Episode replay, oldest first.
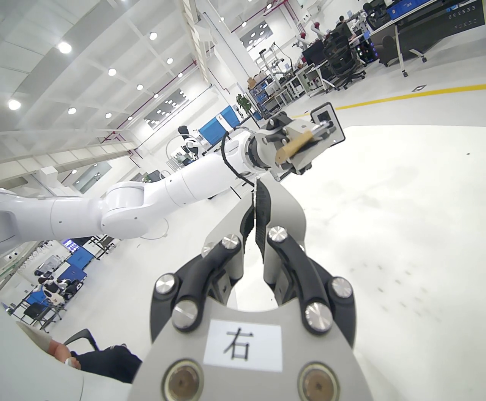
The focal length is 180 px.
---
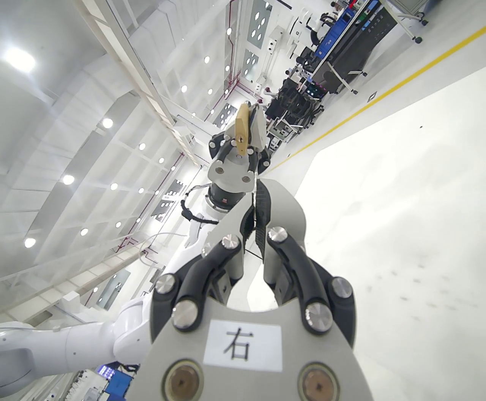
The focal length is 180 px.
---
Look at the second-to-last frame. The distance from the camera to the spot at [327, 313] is 64 millimetres.
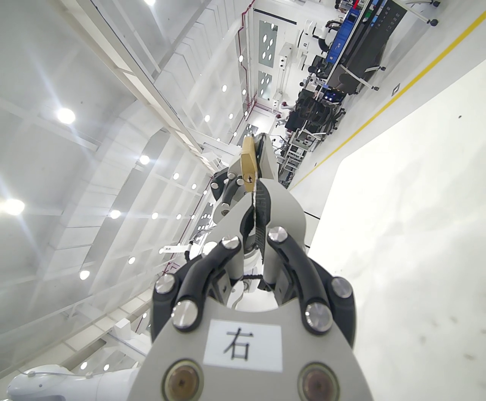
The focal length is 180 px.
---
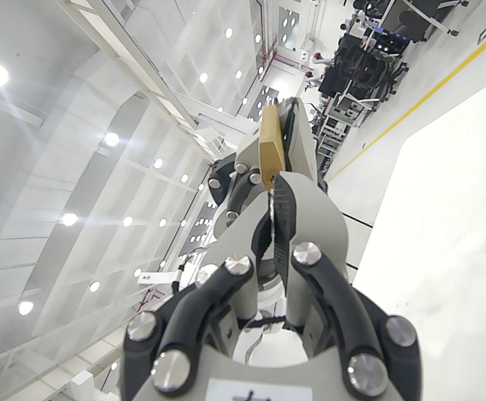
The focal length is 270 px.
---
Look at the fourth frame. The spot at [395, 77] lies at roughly 4427 millimetres from the camera.
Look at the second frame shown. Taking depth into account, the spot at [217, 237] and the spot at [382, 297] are 262 millimetres apart.
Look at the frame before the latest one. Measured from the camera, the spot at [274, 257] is 99 millimetres away.
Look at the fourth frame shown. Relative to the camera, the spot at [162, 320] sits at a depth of 89 millimetres.
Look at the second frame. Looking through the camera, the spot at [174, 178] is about 7349 millimetres away.
